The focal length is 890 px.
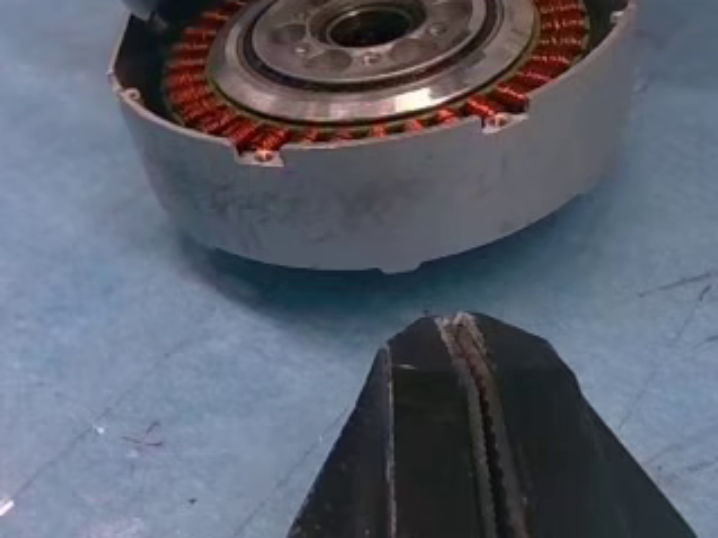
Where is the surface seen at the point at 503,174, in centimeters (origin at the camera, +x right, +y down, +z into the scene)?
(2.2, -1.4, 13.5)

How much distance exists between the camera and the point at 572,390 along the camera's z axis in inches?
3.19

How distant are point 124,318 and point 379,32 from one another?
7.0cm

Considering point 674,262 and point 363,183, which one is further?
point 674,262

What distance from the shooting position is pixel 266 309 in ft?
0.50

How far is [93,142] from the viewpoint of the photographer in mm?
195

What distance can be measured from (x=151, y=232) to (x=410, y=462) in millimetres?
111

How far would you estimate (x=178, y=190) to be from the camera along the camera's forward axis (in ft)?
0.48

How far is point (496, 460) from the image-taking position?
0.07 metres

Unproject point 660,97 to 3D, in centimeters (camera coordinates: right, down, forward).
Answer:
(6.3, -3.5, 18.4)

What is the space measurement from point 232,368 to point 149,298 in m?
0.02

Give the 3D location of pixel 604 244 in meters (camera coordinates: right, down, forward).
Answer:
(0.043, -0.004, 0.156)

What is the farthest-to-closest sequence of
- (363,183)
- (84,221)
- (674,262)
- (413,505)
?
(84,221)
(674,262)
(363,183)
(413,505)

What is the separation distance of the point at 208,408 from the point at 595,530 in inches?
3.35

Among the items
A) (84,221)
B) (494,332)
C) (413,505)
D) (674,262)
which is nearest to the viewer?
(413,505)

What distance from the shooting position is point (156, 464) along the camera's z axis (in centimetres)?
13.4

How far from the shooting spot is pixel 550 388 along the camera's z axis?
0.262 feet

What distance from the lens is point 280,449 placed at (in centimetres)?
13.4

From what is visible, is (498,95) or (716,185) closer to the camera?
(498,95)

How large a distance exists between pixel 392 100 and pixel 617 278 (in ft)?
0.16

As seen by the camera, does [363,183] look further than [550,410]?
Yes

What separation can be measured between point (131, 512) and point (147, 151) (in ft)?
0.19

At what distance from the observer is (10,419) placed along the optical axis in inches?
5.66
